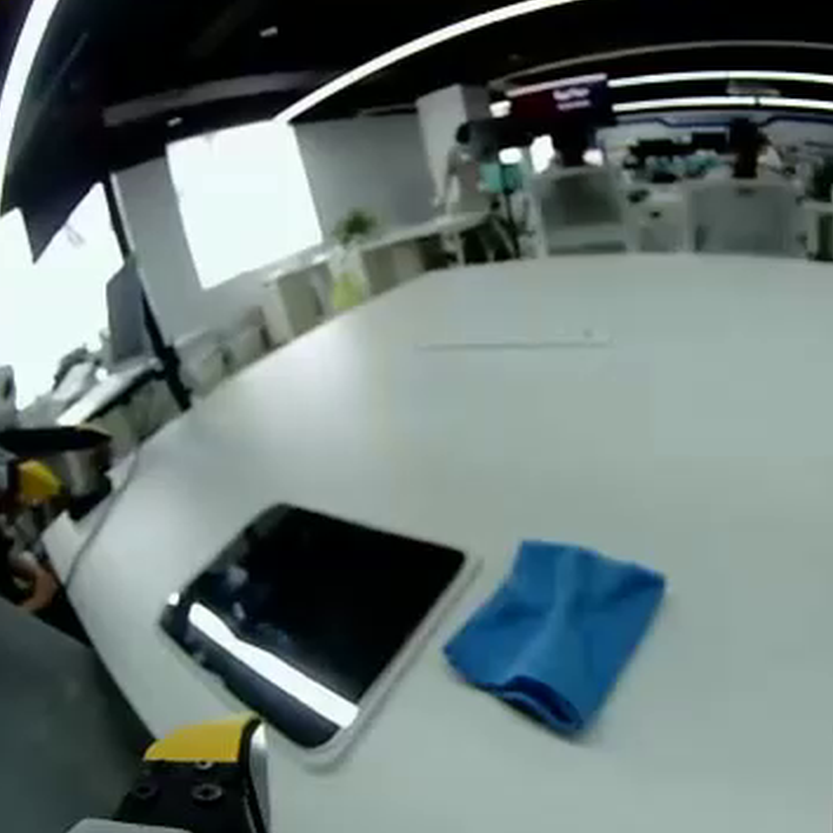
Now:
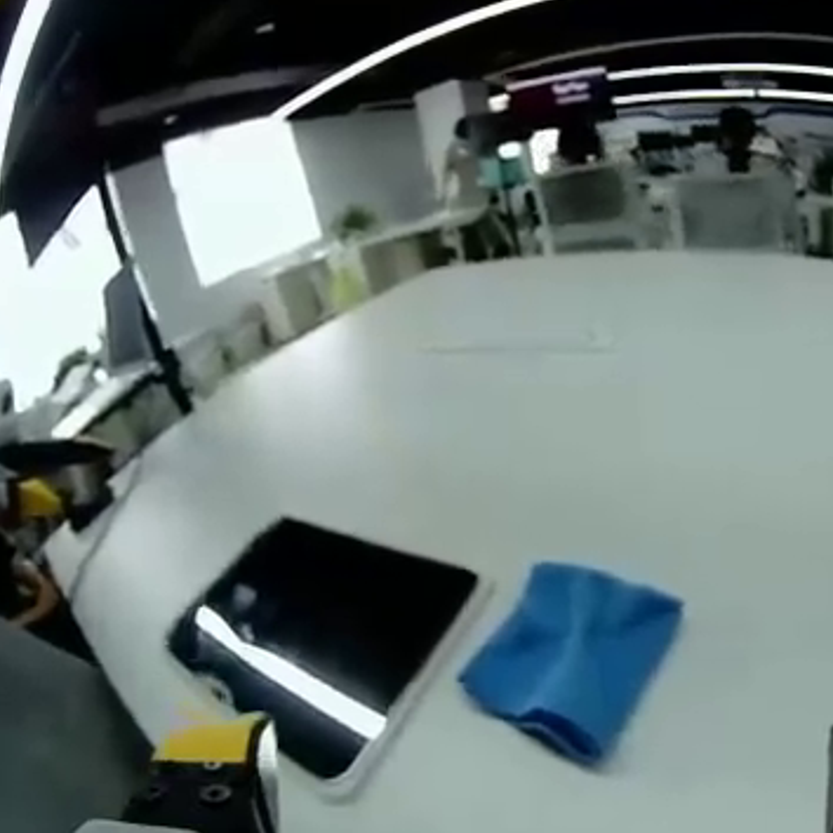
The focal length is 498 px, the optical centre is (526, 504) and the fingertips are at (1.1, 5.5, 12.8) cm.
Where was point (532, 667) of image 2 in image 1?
[516, 638]
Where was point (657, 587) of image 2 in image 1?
[642, 564]
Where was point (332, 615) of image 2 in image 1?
[324, 594]
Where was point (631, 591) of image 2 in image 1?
[617, 568]
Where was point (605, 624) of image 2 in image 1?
[590, 599]
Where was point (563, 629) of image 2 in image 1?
[547, 603]
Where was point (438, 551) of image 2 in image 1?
[429, 533]
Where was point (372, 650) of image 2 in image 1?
[360, 627]
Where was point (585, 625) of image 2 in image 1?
[569, 599]
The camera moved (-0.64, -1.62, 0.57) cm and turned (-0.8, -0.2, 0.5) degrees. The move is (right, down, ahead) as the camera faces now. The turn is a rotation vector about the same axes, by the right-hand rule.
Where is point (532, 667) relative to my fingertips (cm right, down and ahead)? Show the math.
Match in image 1: (516, 638)
Lens distortion: small
Corrected for the turn = (516, 638) rotated by (0.8, 0.2, -0.5) degrees = (519, 631)
Parallax in y = 631 − 667 = -36 px
Pixels from centre = 631 − 504 = 127 px
Depth = (focal length × move down − pixels from centre × move ahead) / parallax = (498 × (-1.62) − 127 × 0.57) / (-36) = (-806.76 − 72.39) / (-36) = -879.15 / (-36) = 24.4 cm
Right of the camera ≈ 0.3 cm
Down from the camera ≈ 8.3 cm
Offset = (right, down, depth) − fingertips = (0.3, 8.3, 24.4) − (1.1, 5.5, 12.8) = (-0.8, 2.8, 11.6) cm
If I closed now, would that point be between the fingertips? no
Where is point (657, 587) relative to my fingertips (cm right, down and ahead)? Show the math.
Match in image 1: (642, 564)
Lens distortion: small
Corrected for the turn = (642, 564) rotated by (0.8, 0.2, -0.5) degrees = (644, 556)
Parallax in y = 556 − 587 = -31 px
Pixels from centre = 556 − 504 = 52 px
Depth = (focal length × move down − pixels from centre × move ahead) / parallax = (498 × (-1.62) − 52 × 0.57) / (-31) = (-806.76 − 29.64) / (-31) = -836.4 / (-31) = 27.0 cm
Right of the camera ≈ 7.4 cm
Down from the camera ≈ 4.6 cm
Offset = (right, down, depth) − fingertips = (7.4, 4.6, 27.0) − (1.1, 5.5, 12.8) = (6.3, -0.9, 14.2) cm
If I closed now, would that point be between the fingertips? no
